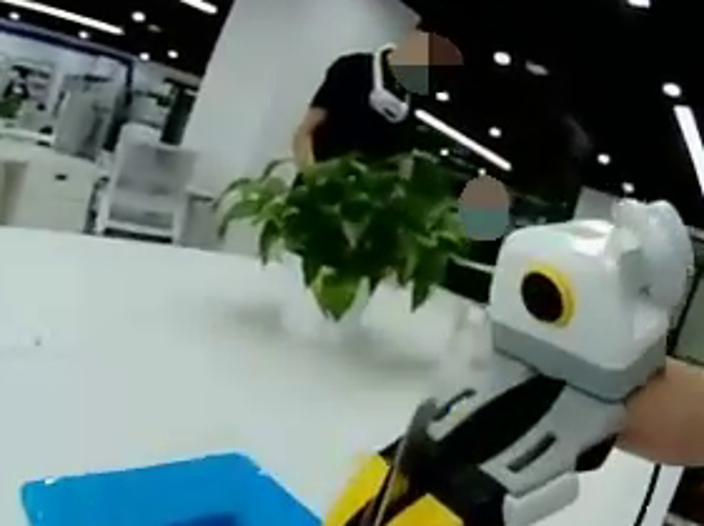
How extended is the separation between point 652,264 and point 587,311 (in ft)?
0.116

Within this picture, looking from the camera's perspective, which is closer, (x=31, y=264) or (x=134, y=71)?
(x=31, y=264)

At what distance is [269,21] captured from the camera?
128.87 inches

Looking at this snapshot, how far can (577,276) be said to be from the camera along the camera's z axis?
193 millimetres

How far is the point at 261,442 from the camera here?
0.482 metres

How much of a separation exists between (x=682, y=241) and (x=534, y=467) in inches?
4.41

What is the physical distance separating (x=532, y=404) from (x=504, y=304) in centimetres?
4.7

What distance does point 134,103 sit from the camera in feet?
16.502

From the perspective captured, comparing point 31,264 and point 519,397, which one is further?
point 31,264

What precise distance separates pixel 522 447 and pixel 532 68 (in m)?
4.415

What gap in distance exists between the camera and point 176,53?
5.311m

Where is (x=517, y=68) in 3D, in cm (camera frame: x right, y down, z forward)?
(135.2, -166.3, 409.0)

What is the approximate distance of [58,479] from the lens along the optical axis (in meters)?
0.250

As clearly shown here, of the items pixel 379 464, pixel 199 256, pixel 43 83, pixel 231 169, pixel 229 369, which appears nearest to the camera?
pixel 379 464

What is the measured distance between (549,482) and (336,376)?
22.13 inches

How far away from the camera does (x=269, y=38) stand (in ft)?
10.575

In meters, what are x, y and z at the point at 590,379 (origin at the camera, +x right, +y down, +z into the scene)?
(0.099, 0.047, 0.200)

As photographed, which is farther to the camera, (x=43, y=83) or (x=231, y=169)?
(x=43, y=83)

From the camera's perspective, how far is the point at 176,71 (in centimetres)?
525.9

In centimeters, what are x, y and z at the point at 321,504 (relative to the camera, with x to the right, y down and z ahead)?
(-2.8, 20.1, 40.9)

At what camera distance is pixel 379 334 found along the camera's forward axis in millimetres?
1025

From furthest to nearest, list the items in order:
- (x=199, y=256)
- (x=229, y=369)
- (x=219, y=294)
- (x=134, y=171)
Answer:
(x=134, y=171) → (x=199, y=256) → (x=219, y=294) → (x=229, y=369)

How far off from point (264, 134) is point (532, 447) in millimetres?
3069
